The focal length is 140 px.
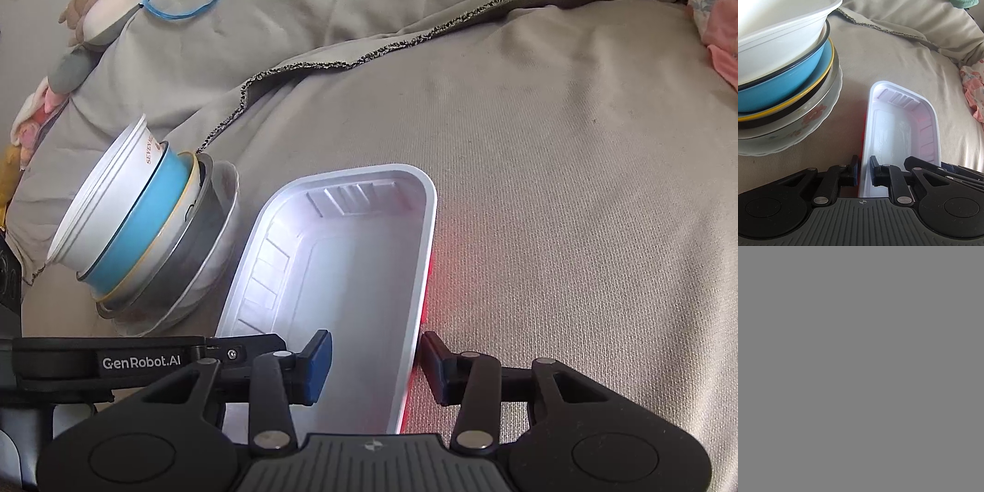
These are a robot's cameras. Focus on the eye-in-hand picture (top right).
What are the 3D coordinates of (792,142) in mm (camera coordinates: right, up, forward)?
(-59, -16, 110)

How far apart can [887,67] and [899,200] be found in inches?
10.03

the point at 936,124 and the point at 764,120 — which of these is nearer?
the point at 764,120

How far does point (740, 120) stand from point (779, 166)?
76mm

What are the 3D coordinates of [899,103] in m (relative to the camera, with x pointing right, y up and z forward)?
(0.057, 0.029, 0.201)

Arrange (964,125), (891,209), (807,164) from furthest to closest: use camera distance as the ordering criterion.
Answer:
(964,125)
(807,164)
(891,209)

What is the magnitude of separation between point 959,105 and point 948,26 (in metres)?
0.376

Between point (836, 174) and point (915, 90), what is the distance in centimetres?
24.0

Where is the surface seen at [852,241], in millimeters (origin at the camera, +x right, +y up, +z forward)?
(-3, -42, 37)

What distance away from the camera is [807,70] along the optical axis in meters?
0.094

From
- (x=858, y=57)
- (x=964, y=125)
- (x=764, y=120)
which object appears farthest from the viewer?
(x=964, y=125)

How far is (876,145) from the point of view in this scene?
17.3cm

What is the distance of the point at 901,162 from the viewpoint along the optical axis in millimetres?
177

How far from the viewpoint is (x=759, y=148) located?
9.4cm

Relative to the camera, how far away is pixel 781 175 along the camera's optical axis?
126 mm

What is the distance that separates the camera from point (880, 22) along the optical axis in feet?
1.321

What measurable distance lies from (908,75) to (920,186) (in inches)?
10.23

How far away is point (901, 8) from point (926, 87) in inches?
12.83

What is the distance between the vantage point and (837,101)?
0.616ft

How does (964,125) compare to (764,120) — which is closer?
(764,120)

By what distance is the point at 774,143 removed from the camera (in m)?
0.101

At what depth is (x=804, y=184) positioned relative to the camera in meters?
0.071

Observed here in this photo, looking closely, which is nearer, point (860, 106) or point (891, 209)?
point (891, 209)
